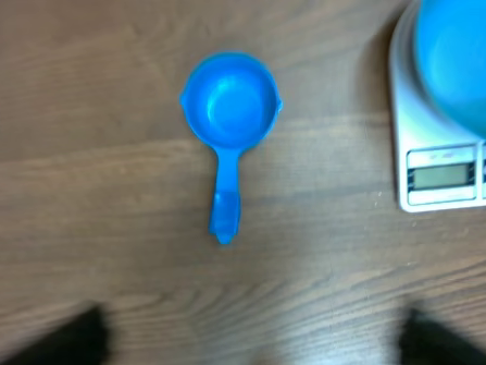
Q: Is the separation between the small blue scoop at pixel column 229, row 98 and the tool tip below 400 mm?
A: yes
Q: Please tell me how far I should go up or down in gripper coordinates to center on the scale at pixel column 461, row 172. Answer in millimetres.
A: down 58 mm
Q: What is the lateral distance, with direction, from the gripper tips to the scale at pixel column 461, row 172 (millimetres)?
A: right 197 mm
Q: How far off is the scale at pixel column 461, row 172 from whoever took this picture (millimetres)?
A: 345 mm
